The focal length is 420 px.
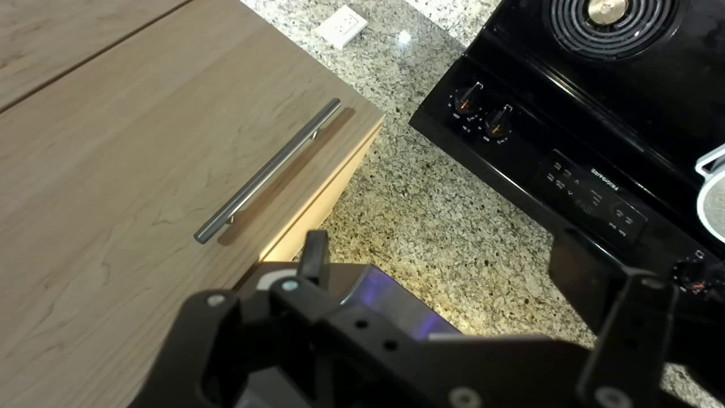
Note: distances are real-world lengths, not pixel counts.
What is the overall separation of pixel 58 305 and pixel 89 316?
23 mm

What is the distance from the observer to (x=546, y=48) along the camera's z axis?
88.4 cm

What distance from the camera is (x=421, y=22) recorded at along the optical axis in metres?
1.03

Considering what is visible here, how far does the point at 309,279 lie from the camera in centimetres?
12.3

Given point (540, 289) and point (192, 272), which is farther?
point (540, 289)

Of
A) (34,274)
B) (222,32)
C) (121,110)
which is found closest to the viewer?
(34,274)

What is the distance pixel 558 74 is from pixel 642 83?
0.521ft

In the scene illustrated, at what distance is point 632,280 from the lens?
12.1cm

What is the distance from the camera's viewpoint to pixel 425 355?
0.268 feet

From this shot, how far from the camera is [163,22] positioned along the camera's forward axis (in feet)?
1.48

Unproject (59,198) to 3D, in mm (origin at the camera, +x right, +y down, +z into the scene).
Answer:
(-253, -6, 344)

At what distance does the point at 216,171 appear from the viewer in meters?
0.40

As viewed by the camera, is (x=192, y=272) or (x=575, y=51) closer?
(x=192, y=272)

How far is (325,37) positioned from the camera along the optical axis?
929 mm

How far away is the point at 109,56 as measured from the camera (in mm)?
412

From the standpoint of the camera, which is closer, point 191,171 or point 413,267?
point 191,171

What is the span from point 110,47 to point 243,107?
0.14 m

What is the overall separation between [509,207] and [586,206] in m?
0.15

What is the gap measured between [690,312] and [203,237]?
317 millimetres

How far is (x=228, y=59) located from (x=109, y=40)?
0.12 metres

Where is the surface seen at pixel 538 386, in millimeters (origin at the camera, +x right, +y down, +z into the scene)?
(34, 36, 82)

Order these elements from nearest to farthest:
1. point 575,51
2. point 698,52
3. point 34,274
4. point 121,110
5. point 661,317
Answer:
point 661,317, point 34,274, point 121,110, point 698,52, point 575,51

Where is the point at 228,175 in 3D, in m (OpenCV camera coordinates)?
(-0.131, -0.028, 0.398)
